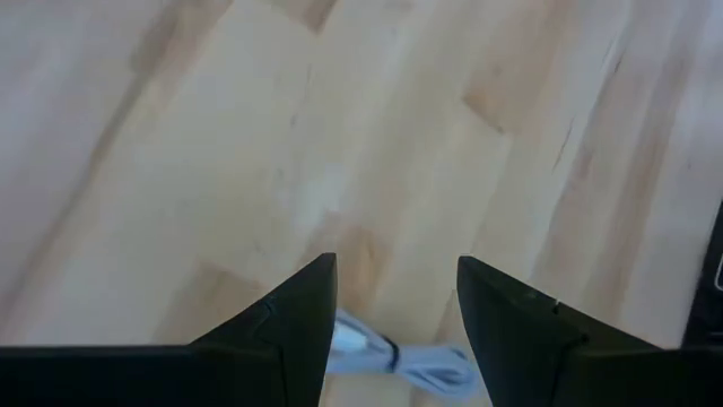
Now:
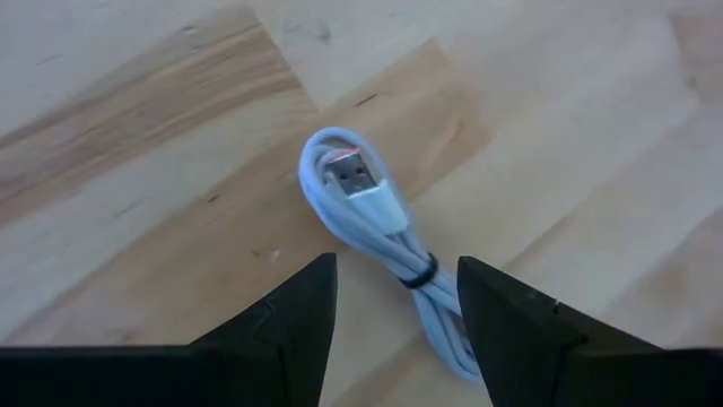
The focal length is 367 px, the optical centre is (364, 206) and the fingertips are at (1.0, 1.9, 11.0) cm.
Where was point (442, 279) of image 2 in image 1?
[408, 354]
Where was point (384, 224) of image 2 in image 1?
[353, 346]
